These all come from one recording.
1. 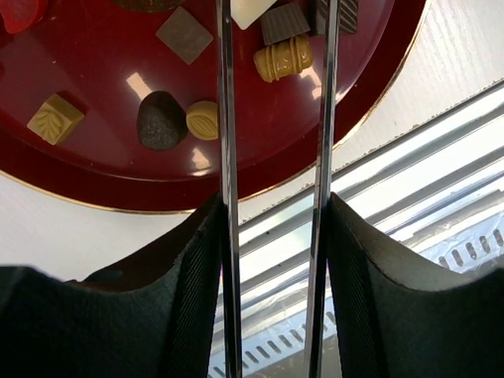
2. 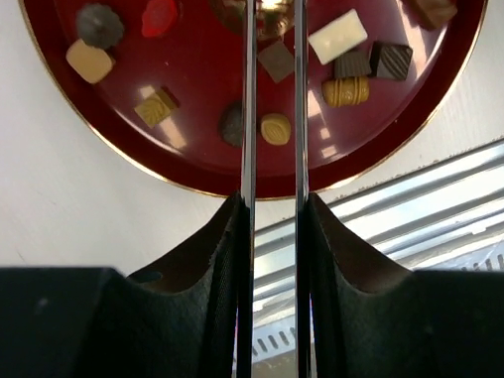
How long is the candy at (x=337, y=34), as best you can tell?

3.6 centimetres

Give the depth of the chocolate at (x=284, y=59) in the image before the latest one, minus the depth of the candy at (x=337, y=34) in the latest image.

-4.9 centimetres

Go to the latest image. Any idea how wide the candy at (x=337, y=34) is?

2.2 centimetres

